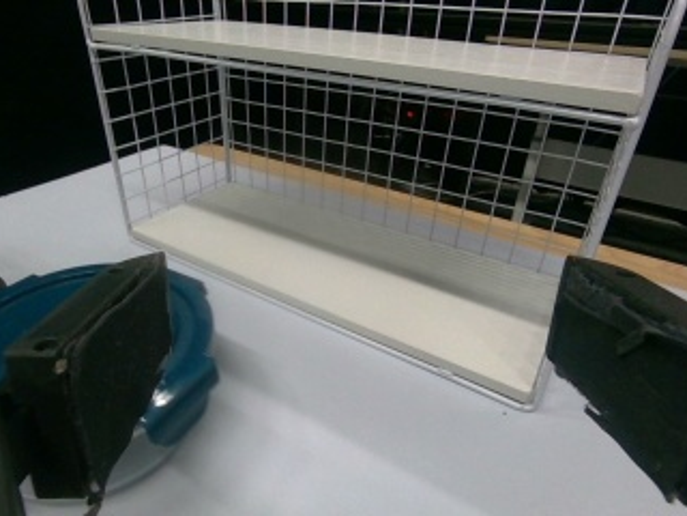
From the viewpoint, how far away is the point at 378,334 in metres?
0.351

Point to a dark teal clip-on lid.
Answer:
(20,323)

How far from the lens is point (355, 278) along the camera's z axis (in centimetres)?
41.0

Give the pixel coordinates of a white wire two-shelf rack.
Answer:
(396, 162)

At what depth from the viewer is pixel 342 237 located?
0.470 meters

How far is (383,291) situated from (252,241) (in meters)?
0.142

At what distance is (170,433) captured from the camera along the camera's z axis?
219mm

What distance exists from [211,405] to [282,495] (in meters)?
0.078

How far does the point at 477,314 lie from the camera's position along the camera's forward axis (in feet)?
1.229

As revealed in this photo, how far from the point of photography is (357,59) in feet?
0.912

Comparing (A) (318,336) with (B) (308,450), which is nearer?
(B) (308,450)

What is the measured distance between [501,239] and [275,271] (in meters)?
0.243

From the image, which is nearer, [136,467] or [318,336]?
[136,467]

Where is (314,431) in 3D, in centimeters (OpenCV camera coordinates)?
(-1.8, 10.6, 28.5)

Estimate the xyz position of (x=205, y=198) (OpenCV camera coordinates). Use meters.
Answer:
(-0.160, -0.068, 0.530)

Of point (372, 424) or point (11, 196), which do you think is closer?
point (372, 424)

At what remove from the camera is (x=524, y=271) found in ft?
1.422

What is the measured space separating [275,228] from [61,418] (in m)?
0.423

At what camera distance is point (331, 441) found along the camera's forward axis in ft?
0.919
